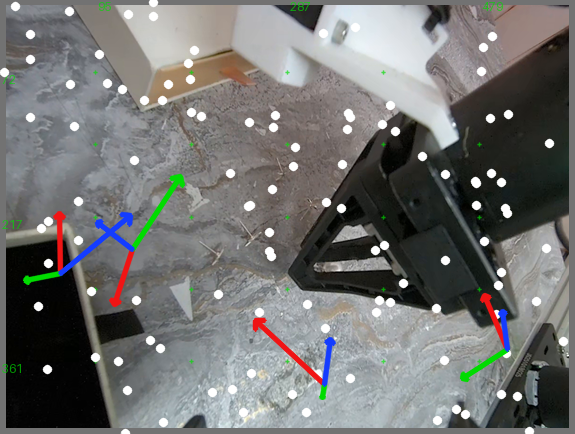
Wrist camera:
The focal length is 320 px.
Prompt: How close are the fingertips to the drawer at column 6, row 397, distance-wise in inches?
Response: 4 in

